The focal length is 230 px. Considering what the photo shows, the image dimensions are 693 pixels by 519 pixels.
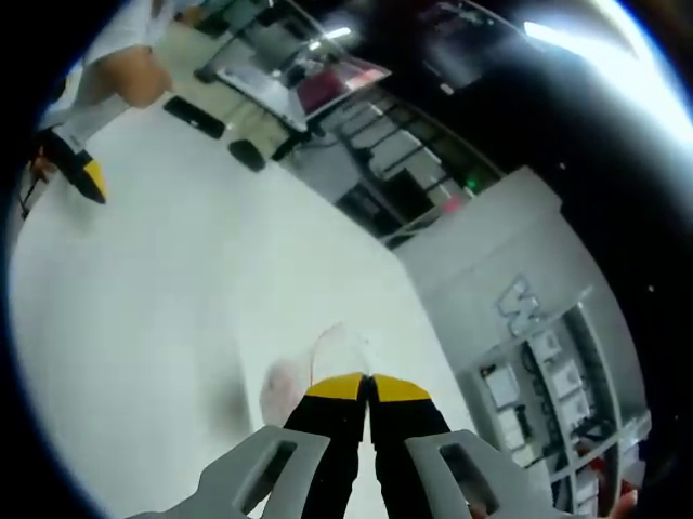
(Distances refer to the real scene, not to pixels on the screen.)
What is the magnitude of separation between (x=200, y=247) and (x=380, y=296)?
49.9 cm

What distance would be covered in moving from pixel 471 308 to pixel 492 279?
428mm

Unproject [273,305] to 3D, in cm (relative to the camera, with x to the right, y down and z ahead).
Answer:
(-12.0, 5.2, 30.1)

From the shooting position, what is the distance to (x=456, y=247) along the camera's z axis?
2.631m

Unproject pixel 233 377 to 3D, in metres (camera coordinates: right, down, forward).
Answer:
(-0.130, 0.113, 0.190)

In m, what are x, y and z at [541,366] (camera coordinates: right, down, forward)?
(1.542, 0.833, 1.363)

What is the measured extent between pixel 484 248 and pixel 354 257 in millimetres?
2368

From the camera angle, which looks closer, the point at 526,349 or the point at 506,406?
the point at 506,406

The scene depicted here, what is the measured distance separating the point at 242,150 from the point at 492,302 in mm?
2710

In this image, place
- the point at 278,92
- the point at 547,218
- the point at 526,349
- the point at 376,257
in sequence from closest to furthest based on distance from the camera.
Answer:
the point at 278,92 → the point at 376,257 → the point at 526,349 → the point at 547,218

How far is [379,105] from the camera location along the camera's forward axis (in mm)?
4178

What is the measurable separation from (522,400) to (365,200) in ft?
9.360

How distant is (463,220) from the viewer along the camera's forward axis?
264.8 centimetres

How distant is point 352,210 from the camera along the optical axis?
7.921ft

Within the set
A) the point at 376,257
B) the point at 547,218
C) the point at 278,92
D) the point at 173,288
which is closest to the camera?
the point at 173,288

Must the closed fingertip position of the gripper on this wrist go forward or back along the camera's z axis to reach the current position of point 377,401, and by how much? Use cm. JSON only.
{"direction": "back", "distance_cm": 4.3}

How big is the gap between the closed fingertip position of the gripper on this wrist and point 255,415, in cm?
16.2

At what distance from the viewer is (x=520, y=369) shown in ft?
6.198

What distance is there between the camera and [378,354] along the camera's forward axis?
459mm

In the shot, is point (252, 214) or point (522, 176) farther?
point (522, 176)

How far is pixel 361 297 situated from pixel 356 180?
1802 millimetres

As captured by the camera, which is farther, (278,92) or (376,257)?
(376,257)

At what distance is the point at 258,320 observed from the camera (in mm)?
264

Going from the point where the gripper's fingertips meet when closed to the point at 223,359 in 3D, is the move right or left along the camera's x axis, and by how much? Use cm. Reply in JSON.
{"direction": "left", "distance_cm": 15.2}

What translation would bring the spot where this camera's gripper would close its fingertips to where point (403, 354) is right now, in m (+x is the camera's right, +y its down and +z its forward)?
(0.100, 0.167, 0.430)

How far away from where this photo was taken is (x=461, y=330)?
2419 mm

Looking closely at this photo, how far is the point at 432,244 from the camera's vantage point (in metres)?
2.780
